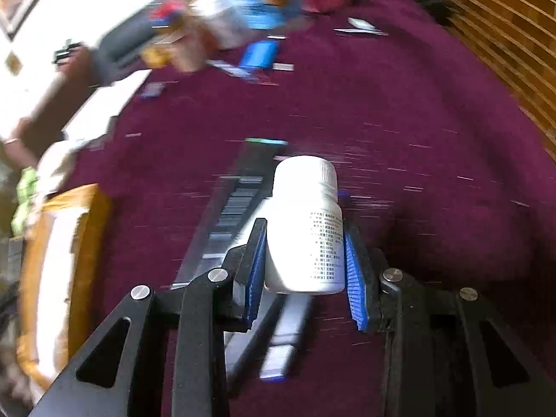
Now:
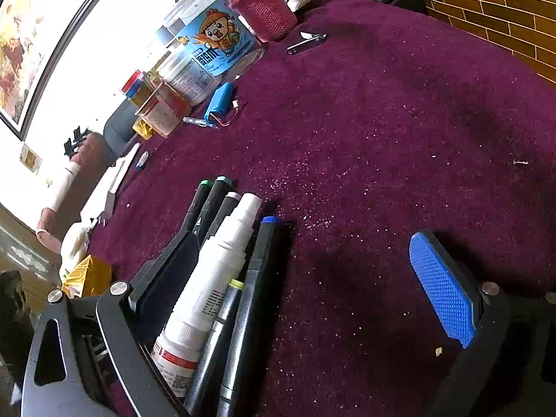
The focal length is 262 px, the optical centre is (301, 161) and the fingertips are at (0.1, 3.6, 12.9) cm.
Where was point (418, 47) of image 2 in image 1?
[463, 81]
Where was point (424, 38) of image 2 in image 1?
[470, 75]
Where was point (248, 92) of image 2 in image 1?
[291, 59]
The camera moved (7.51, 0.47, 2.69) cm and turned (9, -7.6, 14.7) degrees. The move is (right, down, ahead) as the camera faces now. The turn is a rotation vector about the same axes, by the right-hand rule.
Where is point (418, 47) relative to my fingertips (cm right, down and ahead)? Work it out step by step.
Same point in image 1: (463, 81)
Lens distortion: too large to triangulate
Depth by eye ≈ 18.5 cm
Right of the camera ≈ 9.6 cm
Down from the camera ≈ -9.3 cm
From the fingertips = (right, down, depth) - fingertips = (9.6, -9.3, 18.5) - (0.1, 3.6, 12.9) = (9.5, -12.9, 5.6) cm
Between the fingers? no
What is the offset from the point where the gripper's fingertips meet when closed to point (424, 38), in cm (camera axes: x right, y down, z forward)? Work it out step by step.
Same point in image 1: (470, 75)
Lens distortion: too large to triangulate
Depth by eye ≈ 18.5 cm
Right of the camera ≈ 10.4 cm
Down from the camera ≈ -10.3 cm
From the fingertips = (right, down, depth) - fingertips = (10.4, -10.3, 18.5) - (0.1, 3.6, 12.9) = (10.3, -13.9, 5.6) cm
Between the fingers? no
